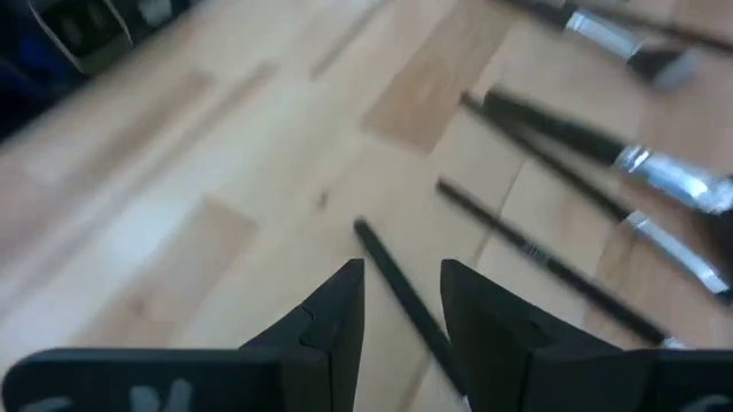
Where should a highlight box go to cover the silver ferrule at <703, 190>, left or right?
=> Right
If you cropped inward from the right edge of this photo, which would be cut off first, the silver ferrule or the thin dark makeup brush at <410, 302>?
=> The silver ferrule
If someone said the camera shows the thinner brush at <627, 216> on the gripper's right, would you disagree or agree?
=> Agree
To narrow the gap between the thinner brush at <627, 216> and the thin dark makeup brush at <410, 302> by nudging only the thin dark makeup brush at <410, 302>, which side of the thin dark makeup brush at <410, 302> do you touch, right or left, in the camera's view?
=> Left
